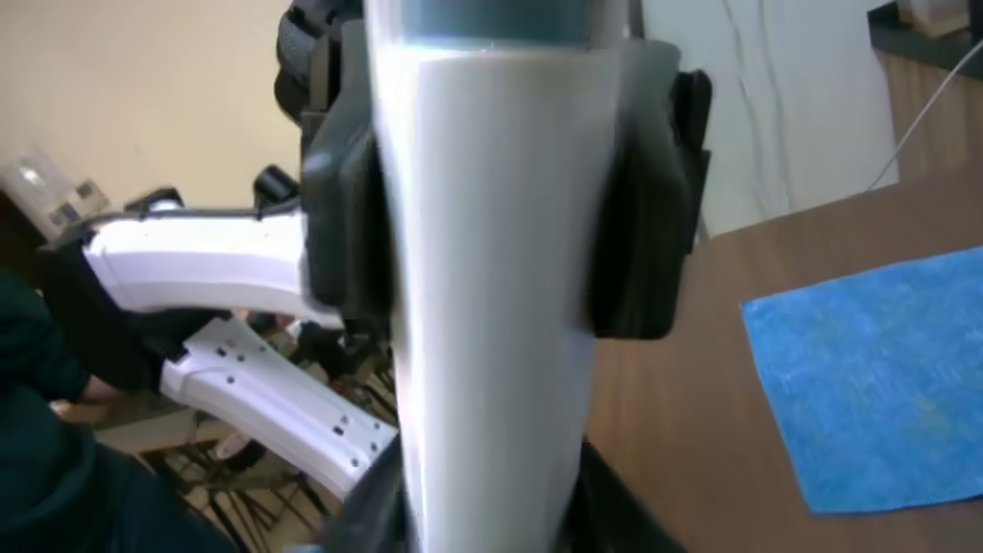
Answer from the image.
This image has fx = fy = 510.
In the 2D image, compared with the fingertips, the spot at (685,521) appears lower.
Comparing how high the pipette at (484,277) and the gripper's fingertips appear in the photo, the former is higher.
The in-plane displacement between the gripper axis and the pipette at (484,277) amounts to 0 inches left and 2 inches up.
